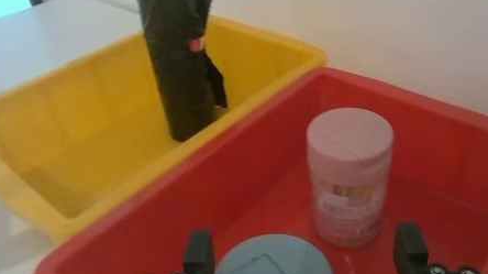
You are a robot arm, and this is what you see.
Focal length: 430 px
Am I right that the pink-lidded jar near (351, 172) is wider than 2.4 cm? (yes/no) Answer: Yes.
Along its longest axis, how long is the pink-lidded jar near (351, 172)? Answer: About 8.8 cm.
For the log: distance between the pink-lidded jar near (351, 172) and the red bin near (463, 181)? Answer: About 10.3 cm.
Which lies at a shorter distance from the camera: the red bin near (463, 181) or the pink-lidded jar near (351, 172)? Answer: The pink-lidded jar.
